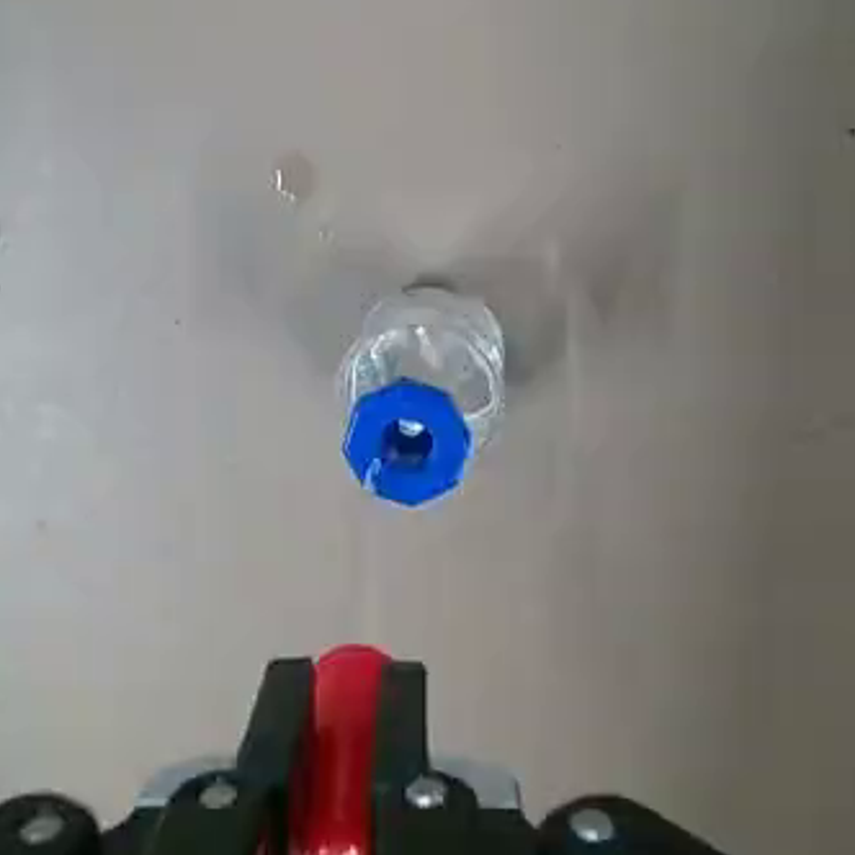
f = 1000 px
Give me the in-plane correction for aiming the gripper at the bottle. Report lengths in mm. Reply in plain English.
Adjust 13 millimetres right and 34 millimetres up.
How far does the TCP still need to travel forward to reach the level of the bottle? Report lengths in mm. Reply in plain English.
Roughly 144 millimetres.
